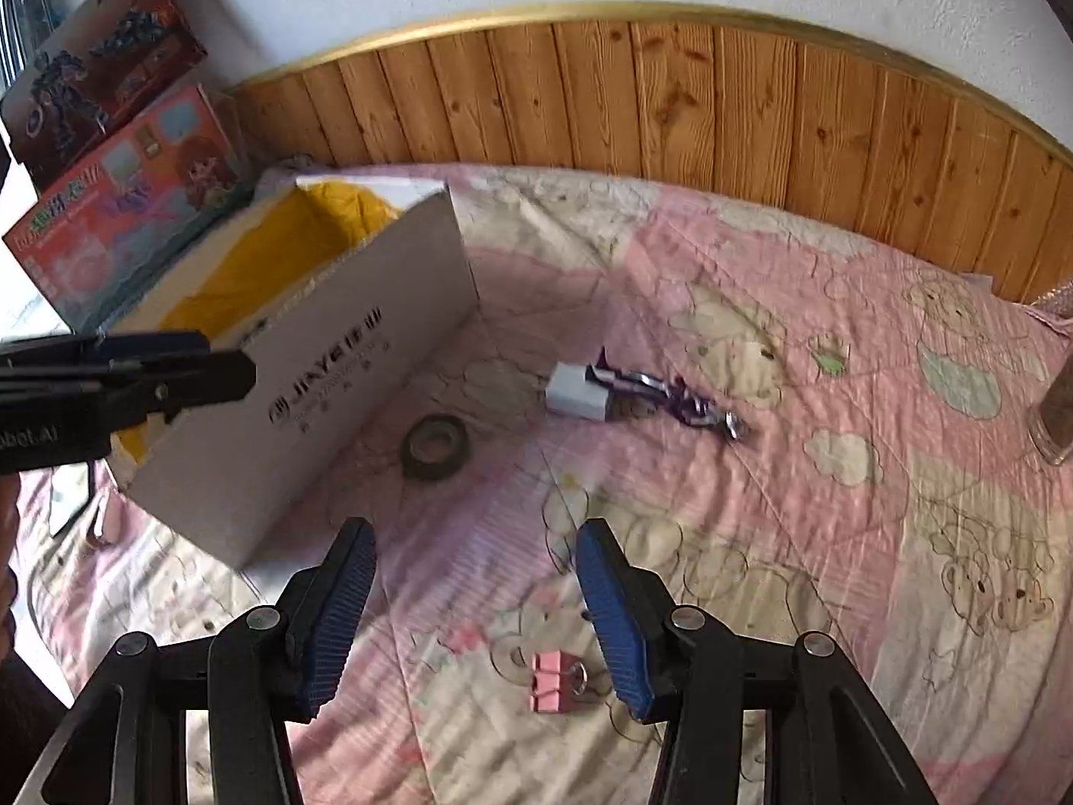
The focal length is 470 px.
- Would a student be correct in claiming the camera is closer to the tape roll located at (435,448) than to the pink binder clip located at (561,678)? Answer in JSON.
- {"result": "no"}
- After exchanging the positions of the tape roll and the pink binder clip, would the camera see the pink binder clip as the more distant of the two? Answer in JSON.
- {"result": "yes"}
